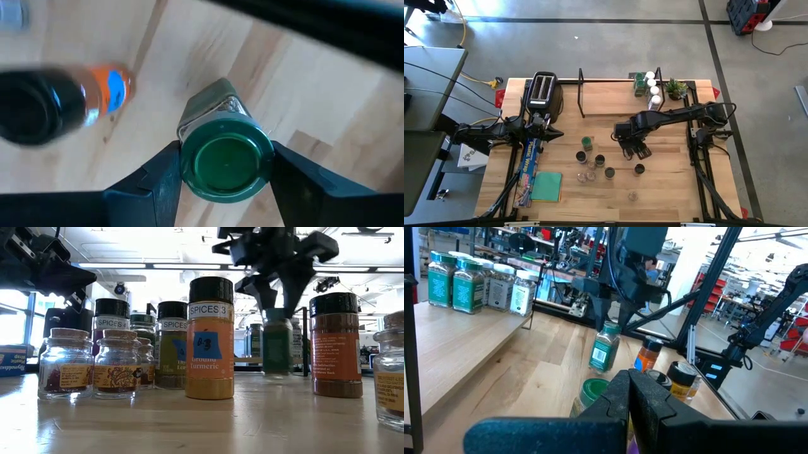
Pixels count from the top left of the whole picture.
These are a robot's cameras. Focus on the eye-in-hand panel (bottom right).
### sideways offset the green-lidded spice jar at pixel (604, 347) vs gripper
1.6 centimetres to the left.

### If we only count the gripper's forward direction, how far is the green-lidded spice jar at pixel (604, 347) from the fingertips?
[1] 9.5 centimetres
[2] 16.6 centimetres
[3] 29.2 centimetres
3

